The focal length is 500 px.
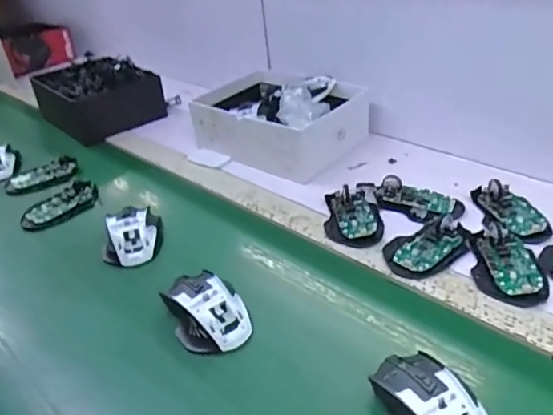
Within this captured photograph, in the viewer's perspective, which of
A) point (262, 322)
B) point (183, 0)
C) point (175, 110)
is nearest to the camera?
point (262, 322)

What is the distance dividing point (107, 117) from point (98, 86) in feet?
0.196

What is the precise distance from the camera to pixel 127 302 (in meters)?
0.561

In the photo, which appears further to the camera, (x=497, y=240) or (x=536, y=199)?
(x=536, y=199)

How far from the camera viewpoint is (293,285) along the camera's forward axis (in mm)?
556

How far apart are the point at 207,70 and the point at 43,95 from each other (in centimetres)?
91.5

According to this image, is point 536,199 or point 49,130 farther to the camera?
point 49,130

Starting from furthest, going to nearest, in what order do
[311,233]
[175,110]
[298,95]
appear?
1. [175,110]
2. [298,95]
3. [311,233]

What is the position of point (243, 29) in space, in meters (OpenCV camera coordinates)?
(-0.124, -0.665, 1.869)

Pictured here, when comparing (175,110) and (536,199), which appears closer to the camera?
(536,199)

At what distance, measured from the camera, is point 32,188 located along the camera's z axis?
80.0 cm

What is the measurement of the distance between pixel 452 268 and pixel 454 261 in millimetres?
12

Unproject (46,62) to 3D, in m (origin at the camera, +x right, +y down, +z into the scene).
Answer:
(-0.602, -0.381, 1.312)

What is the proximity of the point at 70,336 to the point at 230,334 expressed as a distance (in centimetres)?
17.1

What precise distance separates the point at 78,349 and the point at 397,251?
36.4 centimetres

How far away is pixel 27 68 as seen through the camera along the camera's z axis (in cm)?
130.0

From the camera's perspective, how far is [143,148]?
0.891 m

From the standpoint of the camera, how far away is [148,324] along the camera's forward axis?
530 millimetres

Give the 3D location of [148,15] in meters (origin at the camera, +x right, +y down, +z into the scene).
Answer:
(-0.415, -0.623, 1.625)

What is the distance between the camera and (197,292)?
514 mm

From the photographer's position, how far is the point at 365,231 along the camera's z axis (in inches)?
24.21

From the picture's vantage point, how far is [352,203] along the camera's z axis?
26.20 inches

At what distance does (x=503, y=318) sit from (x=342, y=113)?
39.2cm
